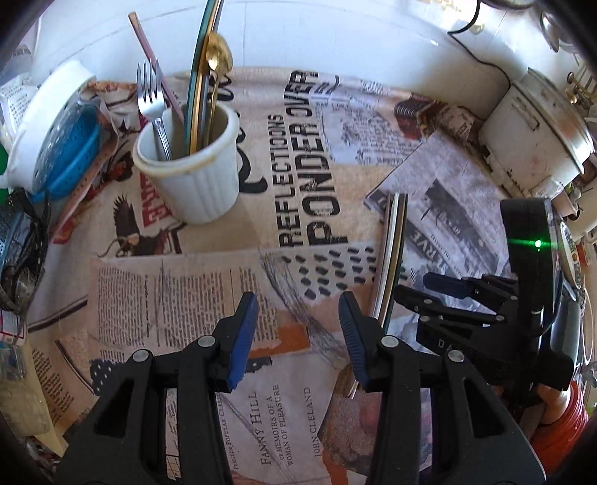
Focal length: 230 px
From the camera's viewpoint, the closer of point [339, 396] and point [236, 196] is point [339, 396].
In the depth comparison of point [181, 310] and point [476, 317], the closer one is point [476, 317].
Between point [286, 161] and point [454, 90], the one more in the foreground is point [286, 161].
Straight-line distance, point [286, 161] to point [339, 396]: 263 millimetres.
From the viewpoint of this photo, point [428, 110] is 365 millimetres away.
